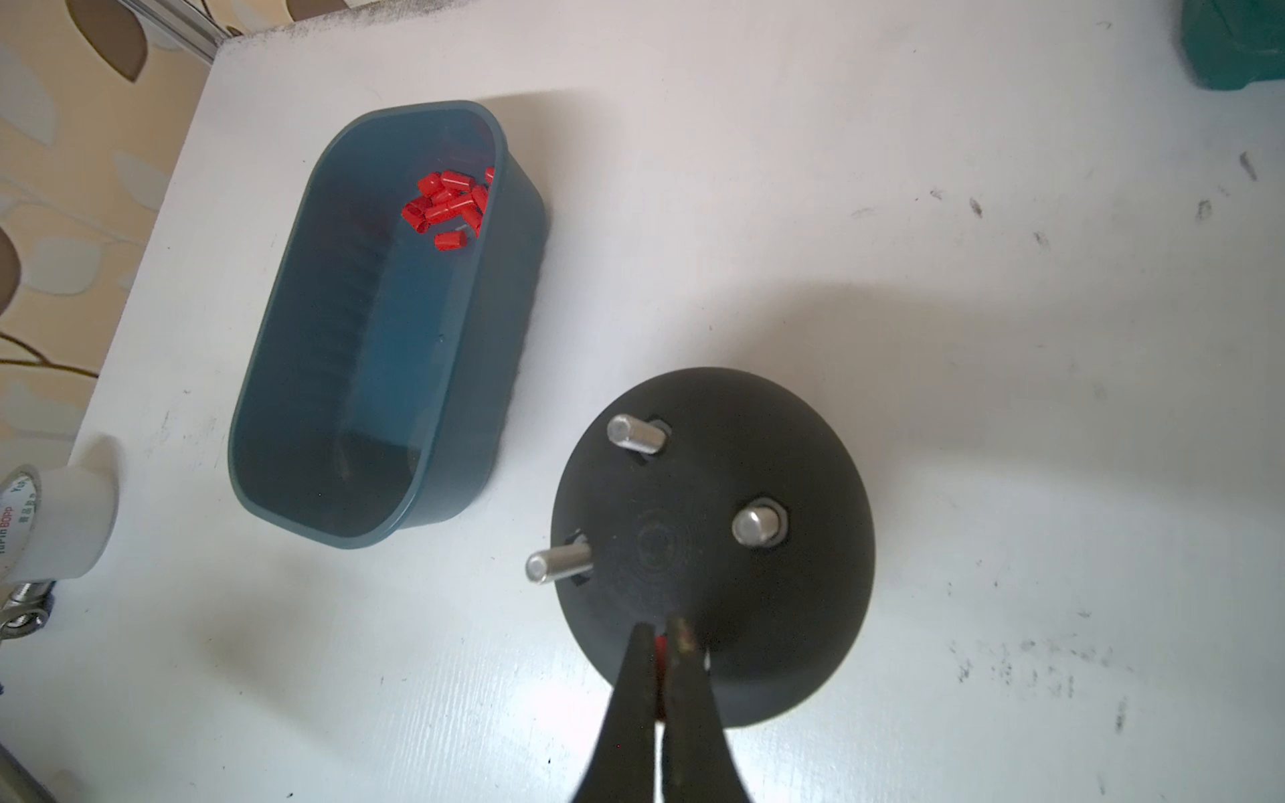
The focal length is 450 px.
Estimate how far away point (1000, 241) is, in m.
0.22
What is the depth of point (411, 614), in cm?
28.8
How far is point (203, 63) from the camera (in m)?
0.57
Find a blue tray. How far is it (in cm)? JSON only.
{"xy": [377, 389], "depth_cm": 33.5}
